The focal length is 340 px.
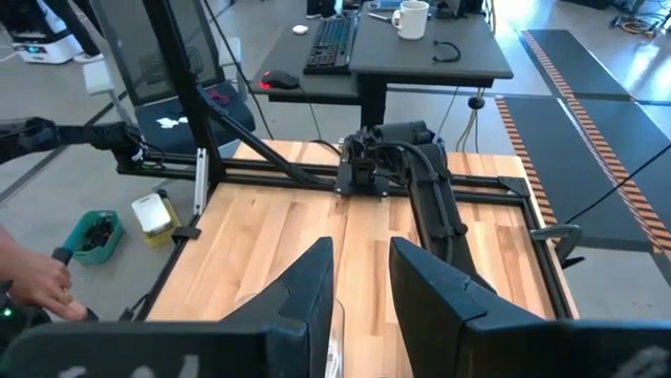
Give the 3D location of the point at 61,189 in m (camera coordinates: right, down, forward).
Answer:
(-1.695, -0.017, 2.125)

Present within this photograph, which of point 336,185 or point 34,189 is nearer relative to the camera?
point 336,185

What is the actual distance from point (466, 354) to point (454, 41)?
4.019 feet

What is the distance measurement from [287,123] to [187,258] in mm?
1951

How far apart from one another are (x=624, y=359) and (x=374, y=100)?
1.079 meters

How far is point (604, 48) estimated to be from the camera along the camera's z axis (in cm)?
347.9

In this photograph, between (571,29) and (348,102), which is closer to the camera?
(348,102)

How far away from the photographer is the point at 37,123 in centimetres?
59.9

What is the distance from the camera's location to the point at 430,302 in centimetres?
7.5

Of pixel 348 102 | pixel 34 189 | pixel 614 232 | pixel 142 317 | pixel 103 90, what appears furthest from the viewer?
pixel 34 189

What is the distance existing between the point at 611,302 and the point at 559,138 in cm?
130.9

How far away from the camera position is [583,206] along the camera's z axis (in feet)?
6.389

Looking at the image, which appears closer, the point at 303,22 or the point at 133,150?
the point at 133,150

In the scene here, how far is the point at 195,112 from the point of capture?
2.309 ft

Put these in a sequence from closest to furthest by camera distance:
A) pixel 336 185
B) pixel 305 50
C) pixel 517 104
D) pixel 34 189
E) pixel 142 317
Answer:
pixel 142 317
pixel 336 185
pixel 305 50
pixel 34 189
pixel 517 104

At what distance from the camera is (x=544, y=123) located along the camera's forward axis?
2.550 m

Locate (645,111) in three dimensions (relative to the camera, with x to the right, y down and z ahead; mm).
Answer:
(2430, -623, 2638)

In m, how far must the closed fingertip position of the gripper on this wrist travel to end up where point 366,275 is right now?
0.579

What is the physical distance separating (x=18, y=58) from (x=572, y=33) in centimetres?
601.5

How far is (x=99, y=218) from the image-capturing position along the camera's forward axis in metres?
1.795

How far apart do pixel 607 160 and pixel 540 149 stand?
1.334 ft

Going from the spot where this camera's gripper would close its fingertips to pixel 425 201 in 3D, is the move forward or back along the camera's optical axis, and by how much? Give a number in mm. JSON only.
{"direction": "forward", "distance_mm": 274}

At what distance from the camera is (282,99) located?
1.090 meters

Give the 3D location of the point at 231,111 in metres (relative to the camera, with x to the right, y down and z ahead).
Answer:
(-0.491, -0.389, 1.661)

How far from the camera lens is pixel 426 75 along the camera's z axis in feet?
3.178

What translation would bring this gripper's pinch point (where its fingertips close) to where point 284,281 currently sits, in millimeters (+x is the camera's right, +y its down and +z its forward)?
(-21, 1, -36)

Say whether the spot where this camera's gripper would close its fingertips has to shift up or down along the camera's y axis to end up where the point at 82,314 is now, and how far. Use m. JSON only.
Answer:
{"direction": "down", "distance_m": 0.109}
